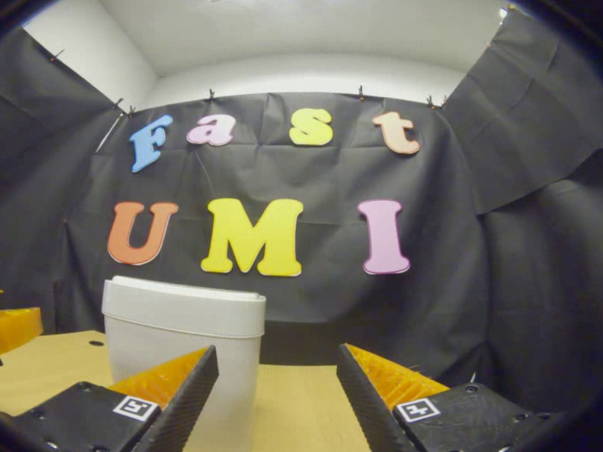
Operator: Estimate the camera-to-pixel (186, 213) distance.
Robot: Pixel (186, 213) sits about 0.905 m away.
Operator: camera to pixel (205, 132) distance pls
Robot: Around 1.053 m.
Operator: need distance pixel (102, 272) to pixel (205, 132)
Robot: Straight line: 0.878 m.
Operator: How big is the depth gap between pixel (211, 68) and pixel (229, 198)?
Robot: That's about 0.853 m.
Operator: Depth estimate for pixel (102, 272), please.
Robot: I'd estimate 0.786 m.
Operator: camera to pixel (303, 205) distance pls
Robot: Depth: 0.916 m.
